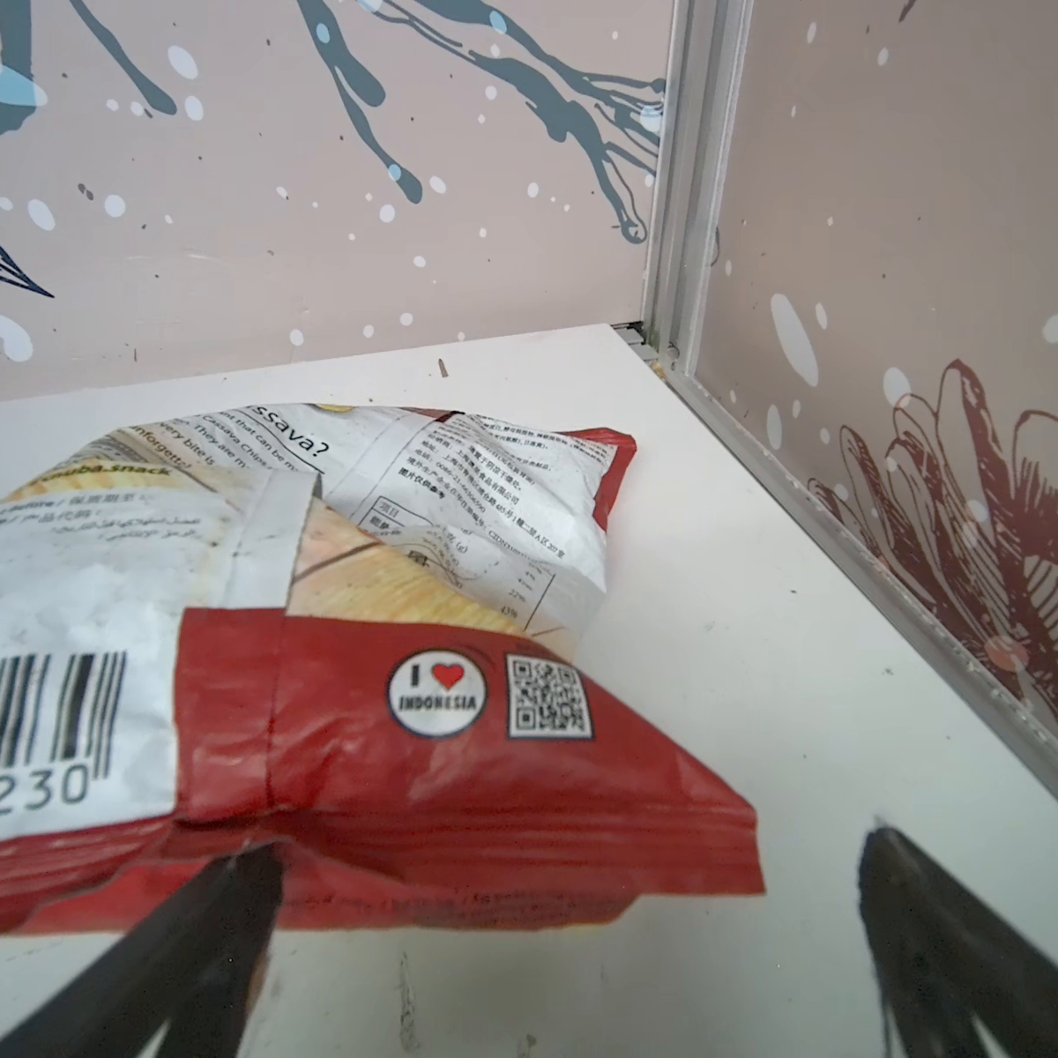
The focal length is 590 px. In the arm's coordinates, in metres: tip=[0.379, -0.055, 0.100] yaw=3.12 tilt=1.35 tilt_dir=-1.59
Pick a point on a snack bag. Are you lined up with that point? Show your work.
Snack bag: pixel (369, 733)
Spot straight below the gripper: (580, 1030)
Error right in the image: about -0.037 m
Error up in the image: about 0.020 m
Image right, in the arm's axes = (cos(yaw), sin(yaw)) = (cos(3.12), sin(3.12)) = (-1.000, 0.022)
Image up, in the arm's axes = (-sin(yaw), cos(yaw)) = (-0.022, -1.000)
Move = error right * image right + error up * image up = -0.037 * (-1.000, 0.022) + 0.020 * (-0.022, -1.000) = (0.037, -0.021) m
Goal = tip + move = (0.379, -0.055) + (0.037, -0.021) = (0.416, -0.076) m
Length of the move = sqrt(0.037^2 + (-0.021)^2) = 0.043 m
Lined up (within 0.02 m)? 0.043 >= 0.02, so no
